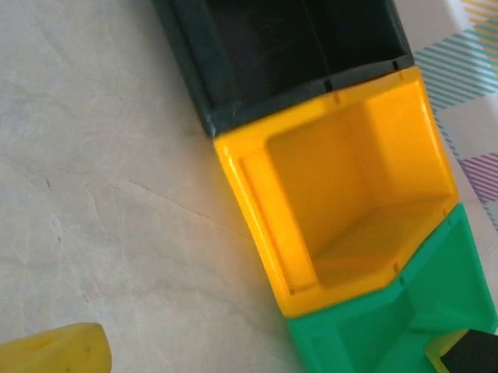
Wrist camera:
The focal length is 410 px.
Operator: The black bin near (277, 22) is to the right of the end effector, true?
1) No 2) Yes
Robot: 1
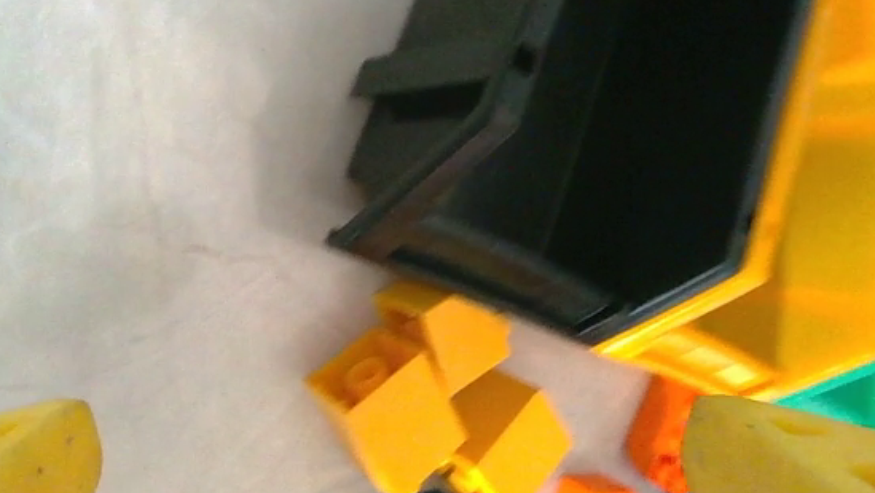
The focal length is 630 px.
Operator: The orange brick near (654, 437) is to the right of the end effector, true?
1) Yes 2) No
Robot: 1
